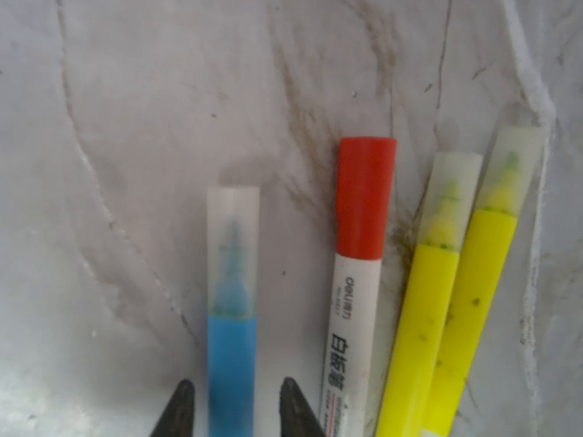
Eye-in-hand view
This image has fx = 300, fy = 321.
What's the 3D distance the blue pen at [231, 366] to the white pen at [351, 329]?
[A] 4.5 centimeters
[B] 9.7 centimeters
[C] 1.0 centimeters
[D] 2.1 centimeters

A

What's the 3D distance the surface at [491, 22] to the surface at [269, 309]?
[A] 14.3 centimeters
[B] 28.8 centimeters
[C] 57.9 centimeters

A

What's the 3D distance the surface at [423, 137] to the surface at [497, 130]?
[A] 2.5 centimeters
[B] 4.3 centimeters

B

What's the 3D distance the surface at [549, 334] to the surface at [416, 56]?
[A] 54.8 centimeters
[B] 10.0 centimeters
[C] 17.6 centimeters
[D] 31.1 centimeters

C

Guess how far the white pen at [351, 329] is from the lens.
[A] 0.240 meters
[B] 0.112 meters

B

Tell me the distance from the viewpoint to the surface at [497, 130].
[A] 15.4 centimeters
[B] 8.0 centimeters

A

